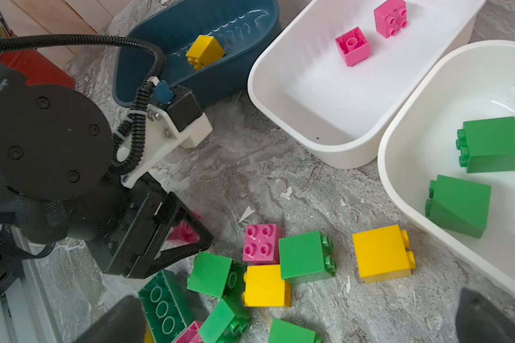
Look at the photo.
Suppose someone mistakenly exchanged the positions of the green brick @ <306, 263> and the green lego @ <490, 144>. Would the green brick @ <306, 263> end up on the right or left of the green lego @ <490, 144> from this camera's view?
right
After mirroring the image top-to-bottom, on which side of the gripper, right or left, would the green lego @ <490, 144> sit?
right
